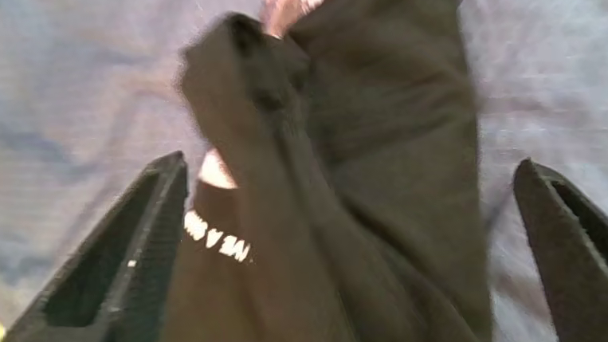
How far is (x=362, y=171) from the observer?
21.2 cm

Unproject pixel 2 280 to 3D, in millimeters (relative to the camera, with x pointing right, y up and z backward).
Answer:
(-196, -71, -333)

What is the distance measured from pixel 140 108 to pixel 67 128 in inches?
2.35

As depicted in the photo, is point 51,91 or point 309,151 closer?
point 309,151

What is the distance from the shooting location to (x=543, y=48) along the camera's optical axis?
0.634 ft

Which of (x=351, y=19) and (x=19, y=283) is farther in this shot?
(x=19, y=283)

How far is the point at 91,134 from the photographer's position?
30.4 centimetres

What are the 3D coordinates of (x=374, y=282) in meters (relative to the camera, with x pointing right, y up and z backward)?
(0.027, -0.043, -0.199)

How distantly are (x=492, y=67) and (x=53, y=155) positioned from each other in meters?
0.259

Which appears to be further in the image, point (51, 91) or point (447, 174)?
point (51, 91)

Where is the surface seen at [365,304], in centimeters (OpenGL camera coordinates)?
(2.3, -5.2, -19.8)

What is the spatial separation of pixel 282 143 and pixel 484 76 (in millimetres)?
86

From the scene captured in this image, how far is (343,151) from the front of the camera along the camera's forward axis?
0.704ft

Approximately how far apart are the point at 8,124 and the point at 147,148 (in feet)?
0.383

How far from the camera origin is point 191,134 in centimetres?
27.1

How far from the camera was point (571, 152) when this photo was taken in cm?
19.2

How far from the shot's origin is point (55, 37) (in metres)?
0.313

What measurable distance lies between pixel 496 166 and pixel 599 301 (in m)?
0.128

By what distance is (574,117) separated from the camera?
191 mm

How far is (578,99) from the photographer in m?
0.189

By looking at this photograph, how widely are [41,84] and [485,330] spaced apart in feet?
0.947
